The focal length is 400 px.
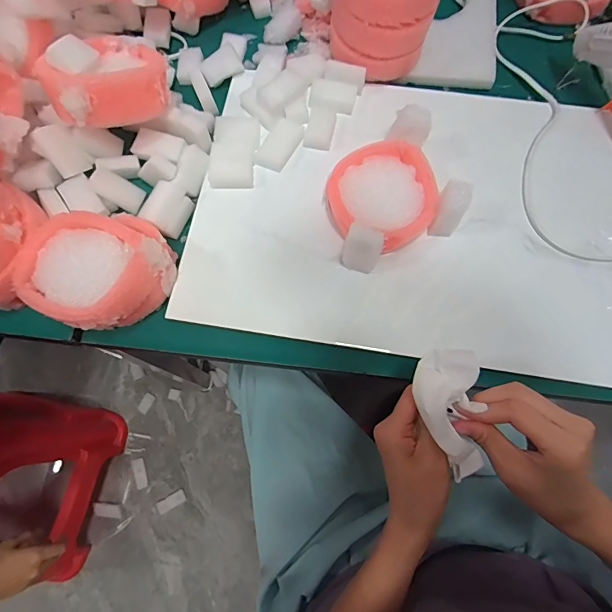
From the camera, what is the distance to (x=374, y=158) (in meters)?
0.384

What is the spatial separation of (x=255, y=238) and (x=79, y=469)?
81.3cm

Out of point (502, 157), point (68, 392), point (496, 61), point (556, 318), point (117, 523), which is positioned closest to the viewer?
point (556, 318)

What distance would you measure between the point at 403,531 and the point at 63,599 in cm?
106.0

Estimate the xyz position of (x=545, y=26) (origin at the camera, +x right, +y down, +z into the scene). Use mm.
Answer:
(277, -323, 463)

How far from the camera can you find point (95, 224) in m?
0.338

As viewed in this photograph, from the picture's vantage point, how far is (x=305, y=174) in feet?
1.338

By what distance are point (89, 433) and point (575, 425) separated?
102.8cm

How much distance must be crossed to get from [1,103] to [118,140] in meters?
0.098

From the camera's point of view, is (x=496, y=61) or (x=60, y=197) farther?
(x=496, y=61)

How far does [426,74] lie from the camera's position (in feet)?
1.489

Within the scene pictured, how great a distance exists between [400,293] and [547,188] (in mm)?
185

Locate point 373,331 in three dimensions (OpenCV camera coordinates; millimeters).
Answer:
(61, 23, 363)

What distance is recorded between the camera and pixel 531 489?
263 millimetres

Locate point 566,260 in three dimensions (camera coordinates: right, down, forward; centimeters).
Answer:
(24.3, -4.3, 37.3)

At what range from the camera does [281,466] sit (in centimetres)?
48.3

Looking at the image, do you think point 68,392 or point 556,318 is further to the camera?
point 68,392

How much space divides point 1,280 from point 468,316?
0.405 meters

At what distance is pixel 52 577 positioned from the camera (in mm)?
941

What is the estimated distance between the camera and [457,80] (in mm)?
451

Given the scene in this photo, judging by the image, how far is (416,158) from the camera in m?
0.378

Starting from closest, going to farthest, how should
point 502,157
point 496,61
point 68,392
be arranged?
point 502,157 → point 496,61 → point 68,392

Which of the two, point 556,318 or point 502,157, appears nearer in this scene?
point 556,318
